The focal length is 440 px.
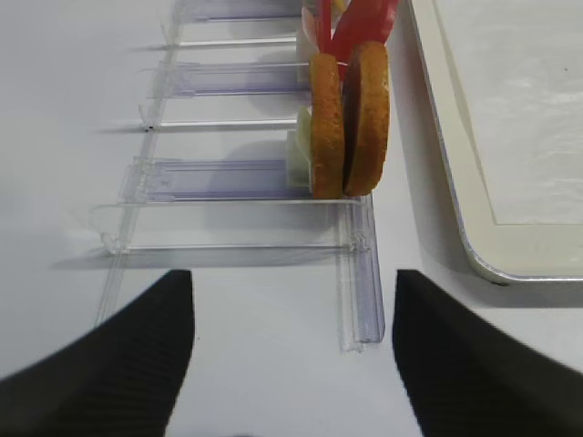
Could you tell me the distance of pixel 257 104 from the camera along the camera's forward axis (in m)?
0.393

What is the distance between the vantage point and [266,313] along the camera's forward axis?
0.285 m

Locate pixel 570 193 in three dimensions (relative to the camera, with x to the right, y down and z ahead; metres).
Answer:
(0.200, -0.003, 0.324)

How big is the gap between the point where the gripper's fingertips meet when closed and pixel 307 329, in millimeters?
167

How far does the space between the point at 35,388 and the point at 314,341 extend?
0.735ft

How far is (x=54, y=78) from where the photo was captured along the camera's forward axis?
42.5cm

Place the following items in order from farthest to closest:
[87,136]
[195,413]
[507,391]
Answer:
[87,136]
[195,413]
[507,391]

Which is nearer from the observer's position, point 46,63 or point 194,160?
point 194,160

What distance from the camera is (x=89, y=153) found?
369 millimetres

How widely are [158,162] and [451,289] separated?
0.784 ft

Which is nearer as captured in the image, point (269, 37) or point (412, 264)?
point (412, 264)

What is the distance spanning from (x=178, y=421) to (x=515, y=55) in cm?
39.7

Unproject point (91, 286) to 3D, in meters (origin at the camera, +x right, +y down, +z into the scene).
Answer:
(-0.135, 0.060, 0.302)

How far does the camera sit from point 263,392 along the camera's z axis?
0.259 metres

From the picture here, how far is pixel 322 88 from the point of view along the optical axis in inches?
10.08

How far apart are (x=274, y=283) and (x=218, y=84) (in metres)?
0.205

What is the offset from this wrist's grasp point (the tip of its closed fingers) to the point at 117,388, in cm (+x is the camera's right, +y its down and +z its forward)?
(-2.9, 0.3, -4.8)

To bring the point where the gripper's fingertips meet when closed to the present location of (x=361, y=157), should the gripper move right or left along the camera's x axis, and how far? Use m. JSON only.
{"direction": "right", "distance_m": 0.038}

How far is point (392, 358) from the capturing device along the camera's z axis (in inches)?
10.49

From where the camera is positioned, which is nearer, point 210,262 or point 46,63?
point 210,262

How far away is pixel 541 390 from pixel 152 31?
18.74 inches

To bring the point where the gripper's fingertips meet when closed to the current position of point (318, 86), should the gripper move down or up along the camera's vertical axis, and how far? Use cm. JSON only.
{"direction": "up", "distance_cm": 9.2}

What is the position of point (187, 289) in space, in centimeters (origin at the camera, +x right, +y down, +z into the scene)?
(-2.7, 2.3, 11.4)

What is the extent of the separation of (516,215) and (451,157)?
63 mm

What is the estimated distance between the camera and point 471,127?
361mm

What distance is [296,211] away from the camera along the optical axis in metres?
0.328

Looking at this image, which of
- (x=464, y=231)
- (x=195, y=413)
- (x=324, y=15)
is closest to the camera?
(x=195, y=413)
